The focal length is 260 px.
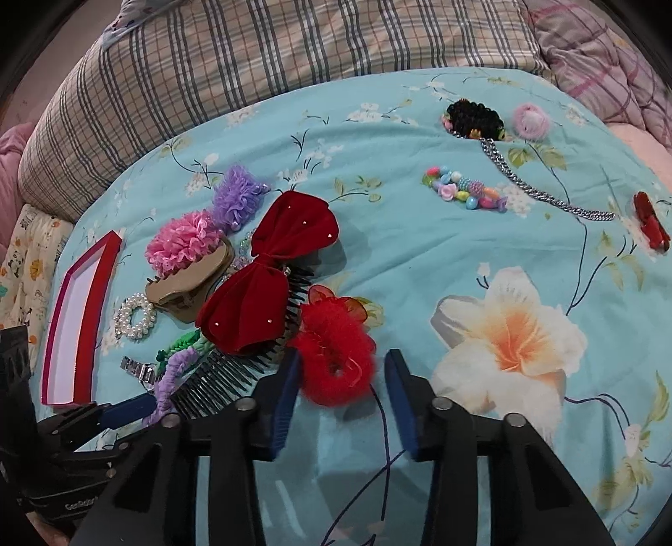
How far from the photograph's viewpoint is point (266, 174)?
27.3cm

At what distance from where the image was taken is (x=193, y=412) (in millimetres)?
128

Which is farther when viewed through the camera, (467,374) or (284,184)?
(284,184)

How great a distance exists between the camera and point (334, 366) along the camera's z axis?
0.11 metres

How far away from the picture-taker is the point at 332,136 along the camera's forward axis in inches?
10.13

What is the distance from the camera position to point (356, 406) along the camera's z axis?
0.396 ft

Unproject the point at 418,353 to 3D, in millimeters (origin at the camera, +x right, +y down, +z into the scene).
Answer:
(40, 34, 129)

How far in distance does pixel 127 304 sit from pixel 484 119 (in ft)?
1.47

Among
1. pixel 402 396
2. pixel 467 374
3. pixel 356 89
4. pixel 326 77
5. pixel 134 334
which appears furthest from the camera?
pixel 326 77

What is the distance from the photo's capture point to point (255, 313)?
0.15 m

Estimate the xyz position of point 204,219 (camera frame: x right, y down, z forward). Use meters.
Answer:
(-0.139, -0.069, 0.231)

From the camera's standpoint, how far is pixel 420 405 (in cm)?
7.9

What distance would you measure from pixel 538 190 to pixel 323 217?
7.22 inches

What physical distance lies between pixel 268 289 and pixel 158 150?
1.467 feet

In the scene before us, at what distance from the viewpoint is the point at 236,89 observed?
1.083 feet

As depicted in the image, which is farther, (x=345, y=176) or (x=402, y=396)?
(x=345, y=176)

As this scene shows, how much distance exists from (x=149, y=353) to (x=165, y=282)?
75 mm

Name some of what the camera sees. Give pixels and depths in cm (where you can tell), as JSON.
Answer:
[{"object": "colorful bead string", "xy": [464, 193]}, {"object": "fluffy red scrunchie", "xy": [332, 357], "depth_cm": 11.4}, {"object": "silver chain", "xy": [539, 195]}]
